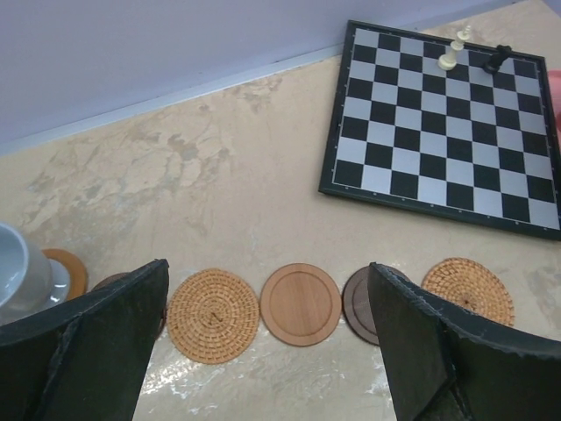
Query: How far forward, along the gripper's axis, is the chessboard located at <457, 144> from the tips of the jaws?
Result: about 0.290 meters
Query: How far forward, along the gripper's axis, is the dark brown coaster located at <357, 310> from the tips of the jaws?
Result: about 0.089 meters
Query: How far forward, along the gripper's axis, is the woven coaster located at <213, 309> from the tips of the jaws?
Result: about 0.088 meters
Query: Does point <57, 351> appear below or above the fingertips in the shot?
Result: below
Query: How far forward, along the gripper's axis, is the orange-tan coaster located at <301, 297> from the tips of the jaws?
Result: about 0.102 meters
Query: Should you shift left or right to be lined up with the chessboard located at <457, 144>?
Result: right
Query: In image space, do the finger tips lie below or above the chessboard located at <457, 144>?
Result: below
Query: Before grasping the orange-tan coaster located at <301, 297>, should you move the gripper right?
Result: yes
